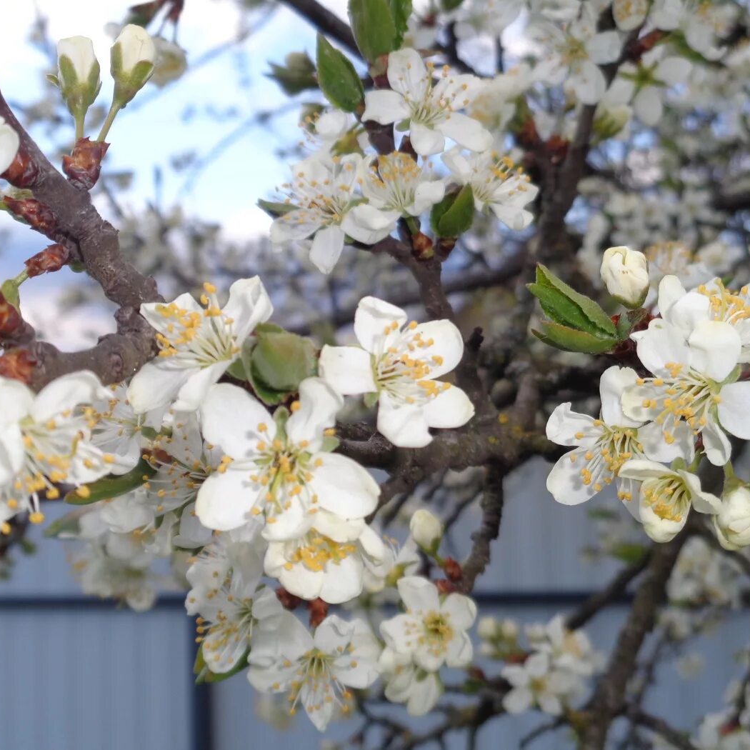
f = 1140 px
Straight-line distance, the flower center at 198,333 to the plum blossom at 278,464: 0.02 metres.
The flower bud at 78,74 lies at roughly 0.16 metres from the camera.
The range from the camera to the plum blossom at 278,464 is 0.15 metres.
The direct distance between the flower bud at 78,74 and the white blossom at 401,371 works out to 0.06 metres.
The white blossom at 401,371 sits 0.16 metres from the camera.
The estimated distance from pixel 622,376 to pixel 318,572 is 0.05 metres.
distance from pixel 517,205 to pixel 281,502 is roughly 0.09 metres
